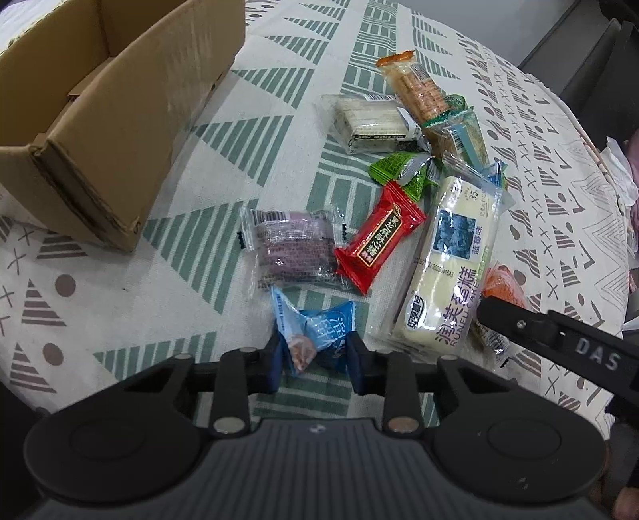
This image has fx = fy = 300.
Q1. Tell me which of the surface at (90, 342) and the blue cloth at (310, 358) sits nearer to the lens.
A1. Not in this picture

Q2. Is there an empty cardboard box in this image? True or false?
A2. True

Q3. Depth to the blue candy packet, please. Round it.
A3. 0.14 m

